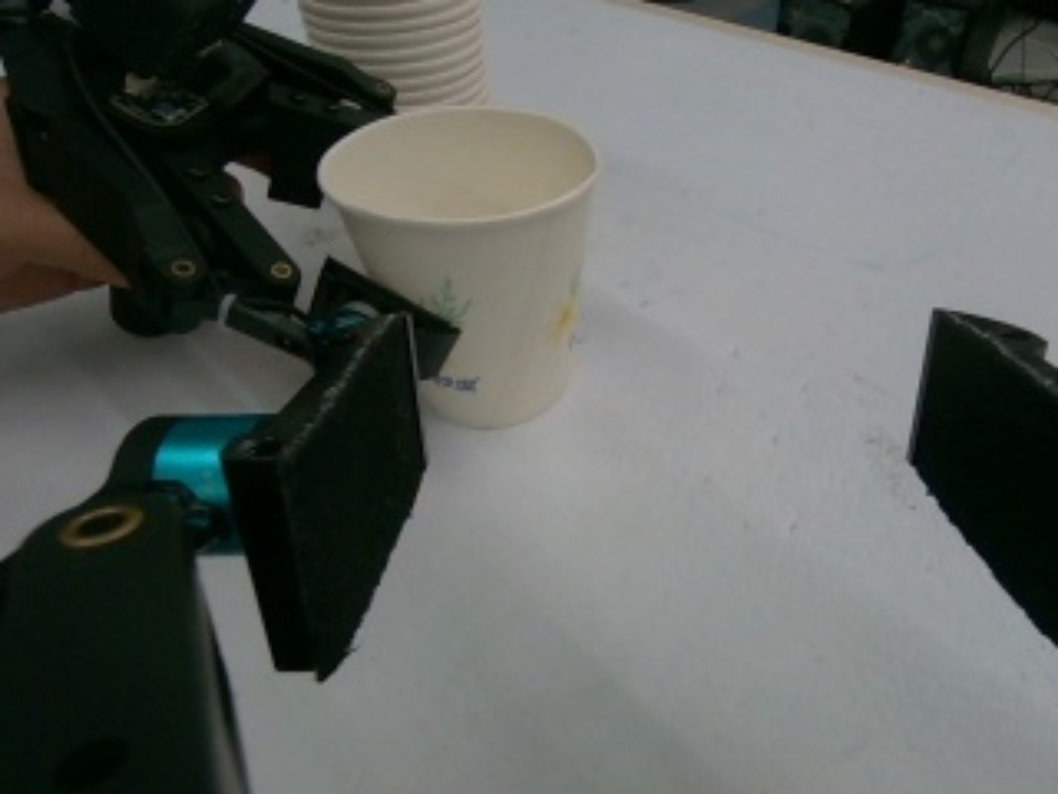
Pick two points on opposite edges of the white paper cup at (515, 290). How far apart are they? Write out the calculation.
Real size ≈ 9.6 cm
Endpoints: (430, 110), (564, 391)
Size in the image = √((564 - 430)² + (391 - 110)²) = 311 px
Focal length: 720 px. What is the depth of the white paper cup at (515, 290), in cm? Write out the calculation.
Distance from the camera = focal length × real size / size in the image = 720 × 9.6 / 311 = 22.2 cm
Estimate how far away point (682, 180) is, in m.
0.348
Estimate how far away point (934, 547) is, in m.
0.202
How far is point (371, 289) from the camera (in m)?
0.195
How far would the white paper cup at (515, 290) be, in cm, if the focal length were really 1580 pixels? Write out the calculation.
Distance from the camera = focal length × real size / size in the image = 1580 × 9.6 / 311 = 48.8 cm
